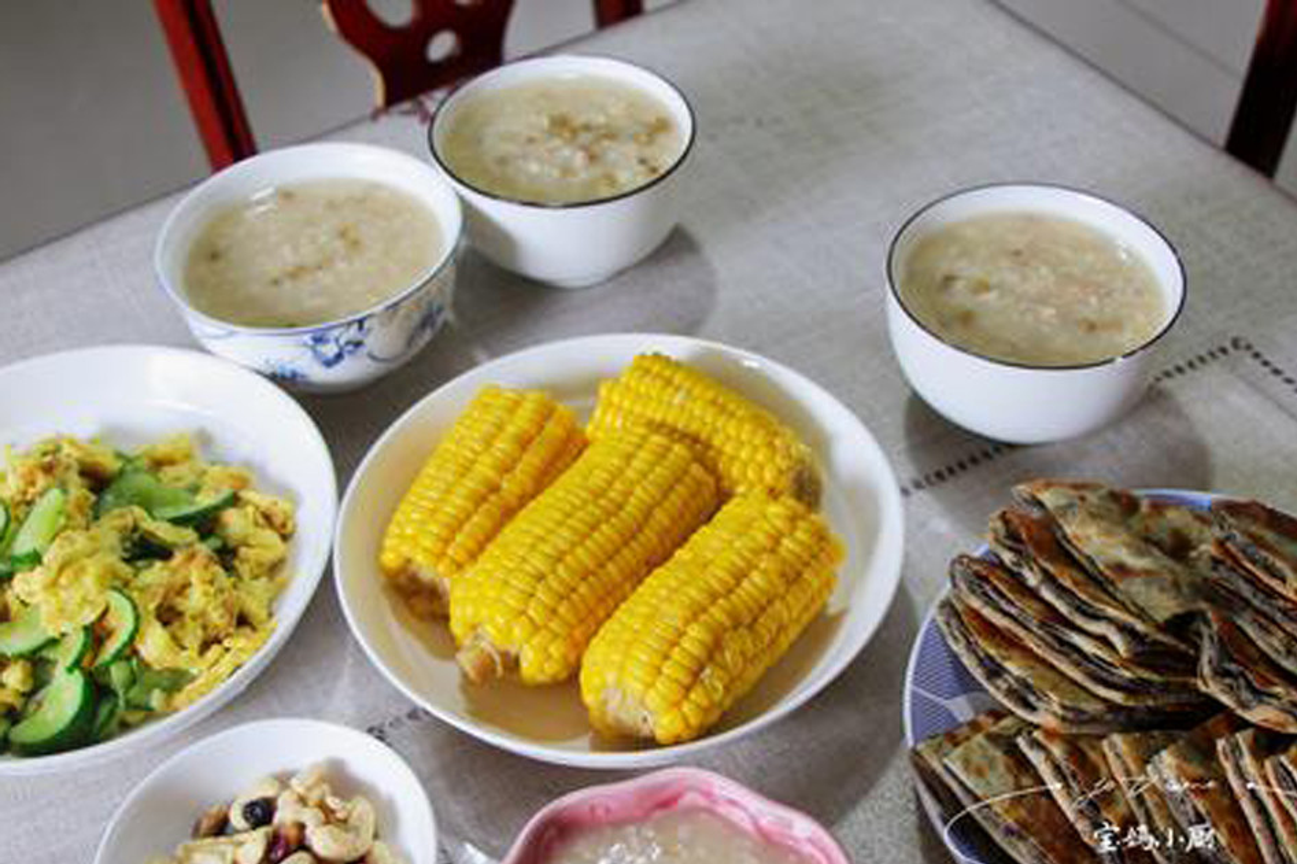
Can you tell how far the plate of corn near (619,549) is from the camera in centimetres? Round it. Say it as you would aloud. seventy-five centimetres
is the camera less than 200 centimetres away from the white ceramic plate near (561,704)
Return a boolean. true
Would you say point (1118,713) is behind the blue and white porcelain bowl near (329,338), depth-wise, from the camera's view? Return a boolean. false
